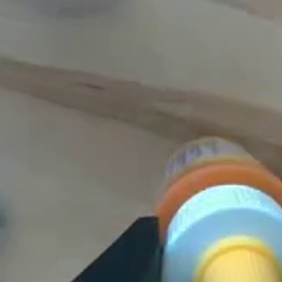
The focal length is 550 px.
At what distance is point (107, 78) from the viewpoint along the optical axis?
0.217 m

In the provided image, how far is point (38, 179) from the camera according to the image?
22.2cm

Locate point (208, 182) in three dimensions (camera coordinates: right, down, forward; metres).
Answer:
(0.014, 0.008, 0.111)

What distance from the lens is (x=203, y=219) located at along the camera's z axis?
0.095m

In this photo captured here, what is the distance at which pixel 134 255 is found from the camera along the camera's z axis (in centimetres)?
8.7

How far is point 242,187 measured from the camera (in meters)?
0.105

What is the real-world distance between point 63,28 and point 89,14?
0.011 meters

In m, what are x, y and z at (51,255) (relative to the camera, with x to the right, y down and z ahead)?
(-0.035, 0.046, 0.222)

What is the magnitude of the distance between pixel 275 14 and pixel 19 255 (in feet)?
0.452

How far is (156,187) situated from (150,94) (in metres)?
0.036

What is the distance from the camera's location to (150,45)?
215 mm

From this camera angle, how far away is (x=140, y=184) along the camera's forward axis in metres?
0.217

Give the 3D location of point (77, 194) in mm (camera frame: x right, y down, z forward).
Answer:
(-24, 21, 220)

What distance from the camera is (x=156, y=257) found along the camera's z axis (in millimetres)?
88

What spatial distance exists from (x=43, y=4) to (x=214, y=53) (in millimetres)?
69

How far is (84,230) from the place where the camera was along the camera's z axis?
220 millimetres
